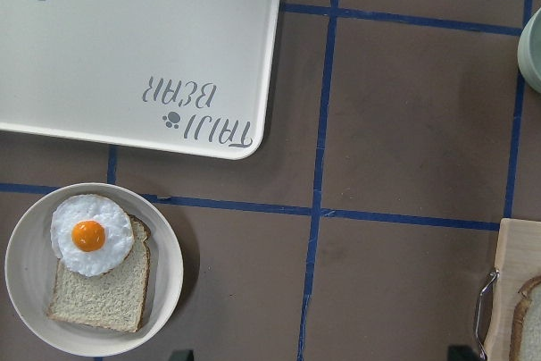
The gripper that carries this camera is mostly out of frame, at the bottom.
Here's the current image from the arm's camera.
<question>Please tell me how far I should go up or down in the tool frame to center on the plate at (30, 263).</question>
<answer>4.1 cm down.</answer>
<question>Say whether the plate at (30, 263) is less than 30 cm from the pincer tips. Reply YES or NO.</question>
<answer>NO.</answer>
